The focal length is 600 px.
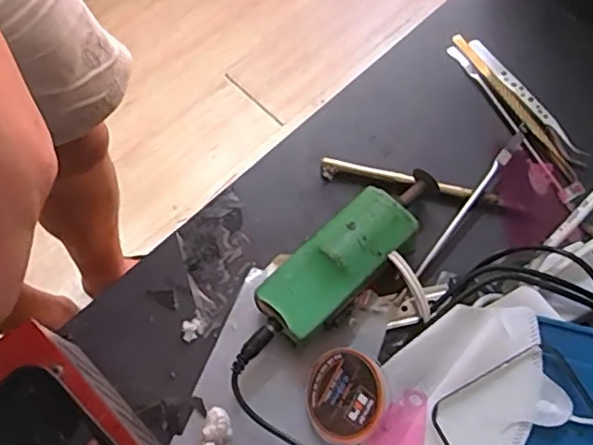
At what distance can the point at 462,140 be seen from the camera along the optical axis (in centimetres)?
40.3

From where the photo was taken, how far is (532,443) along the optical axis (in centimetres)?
28.8

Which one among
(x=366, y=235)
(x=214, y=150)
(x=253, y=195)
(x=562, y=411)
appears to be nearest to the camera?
(x=562, y=411)

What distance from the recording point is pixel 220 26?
142.2 centimetres

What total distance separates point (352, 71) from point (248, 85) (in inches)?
9.58

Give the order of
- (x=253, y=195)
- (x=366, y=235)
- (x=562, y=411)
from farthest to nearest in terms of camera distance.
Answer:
(x=253, y=195) → (x=366, y=235) → (x=562, y=411)

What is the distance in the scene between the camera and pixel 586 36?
0.437 meters

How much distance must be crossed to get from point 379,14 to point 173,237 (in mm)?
1220

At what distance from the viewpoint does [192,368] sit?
0.344 metres

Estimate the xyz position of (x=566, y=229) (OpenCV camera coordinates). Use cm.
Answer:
(14.7, 0.4, 32.4)

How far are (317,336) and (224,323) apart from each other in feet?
0.181

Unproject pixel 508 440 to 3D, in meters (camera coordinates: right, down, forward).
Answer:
(0.103, 0.106, 0.290)

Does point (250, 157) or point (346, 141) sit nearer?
point (346, 141)

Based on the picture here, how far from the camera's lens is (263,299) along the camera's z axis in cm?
33.2

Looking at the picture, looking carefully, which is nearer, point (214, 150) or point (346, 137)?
point (346, 137)

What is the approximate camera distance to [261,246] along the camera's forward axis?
0.373 meters

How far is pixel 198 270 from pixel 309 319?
3.25 inches

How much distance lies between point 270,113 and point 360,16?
352 millimetres

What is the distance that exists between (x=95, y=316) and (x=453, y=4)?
13.15 inches

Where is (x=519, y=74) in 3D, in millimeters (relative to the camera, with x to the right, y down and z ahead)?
(156, -104, 417)

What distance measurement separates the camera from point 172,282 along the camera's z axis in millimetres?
364

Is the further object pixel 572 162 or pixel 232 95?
pixel 232 95

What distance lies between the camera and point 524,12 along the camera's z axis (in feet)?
1.477
